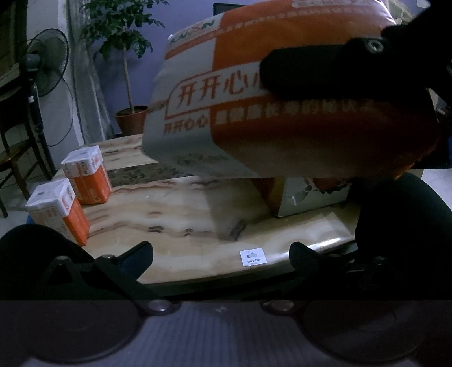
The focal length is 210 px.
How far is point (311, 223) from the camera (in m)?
0.414
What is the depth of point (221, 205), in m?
0.462
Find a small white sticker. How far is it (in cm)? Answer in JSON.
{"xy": [253, 257], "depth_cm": 35.4}
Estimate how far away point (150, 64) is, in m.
1.336
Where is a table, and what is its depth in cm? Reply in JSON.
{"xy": [184, 212], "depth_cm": 44.5}
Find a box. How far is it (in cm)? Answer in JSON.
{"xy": [308, 200], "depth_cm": 41.7}
